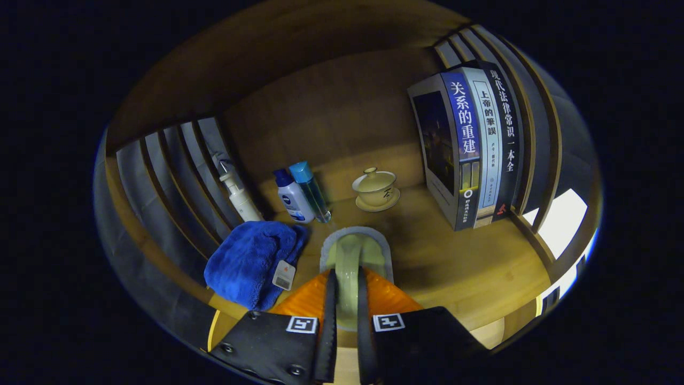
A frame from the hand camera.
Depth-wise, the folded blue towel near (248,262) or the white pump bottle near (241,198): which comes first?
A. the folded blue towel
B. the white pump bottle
A
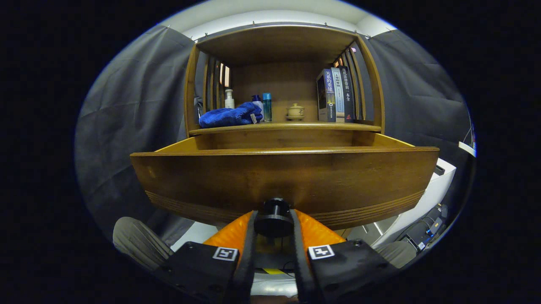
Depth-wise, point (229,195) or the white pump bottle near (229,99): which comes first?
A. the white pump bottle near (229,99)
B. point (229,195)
B
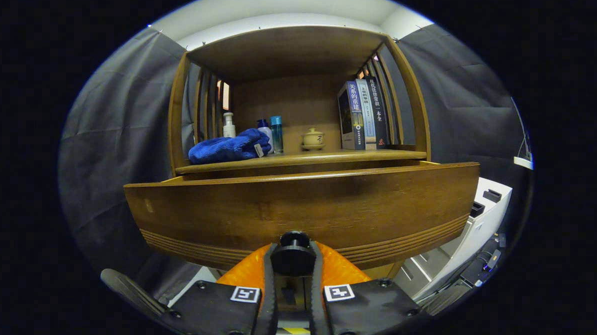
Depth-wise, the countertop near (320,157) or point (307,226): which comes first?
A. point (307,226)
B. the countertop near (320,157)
A
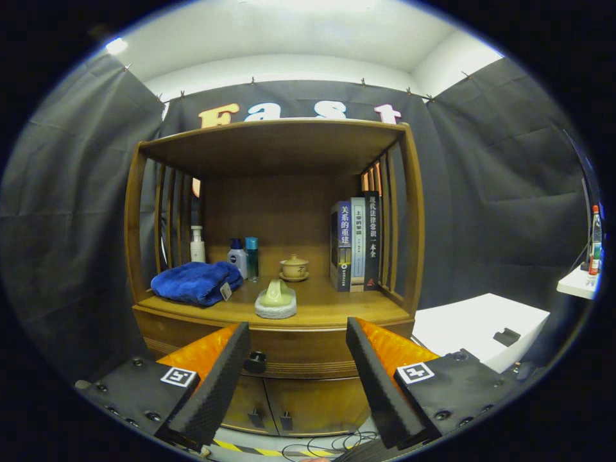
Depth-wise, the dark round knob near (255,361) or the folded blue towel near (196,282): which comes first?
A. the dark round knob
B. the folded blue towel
A
